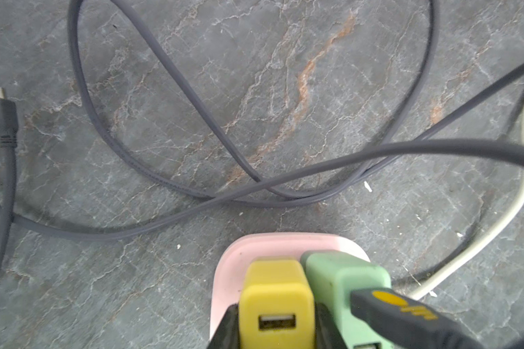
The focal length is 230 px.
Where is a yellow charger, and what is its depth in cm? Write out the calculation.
Location: (276, 301)
Edges: (239, 325), (314, 324)
Size in the image = √((314 − 239)² + (325 − 324)²) = 75 px
True size ≈ 2.6 cm
Depth = focal length × true size ÷ size in the image = 230 × 2.6 ÷ 75 = 8.0 cm
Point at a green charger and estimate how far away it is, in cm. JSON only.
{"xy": [340, 274], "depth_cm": 10.0}
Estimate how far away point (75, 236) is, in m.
0.15
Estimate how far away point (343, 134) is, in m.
0.18
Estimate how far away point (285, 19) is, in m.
0.18
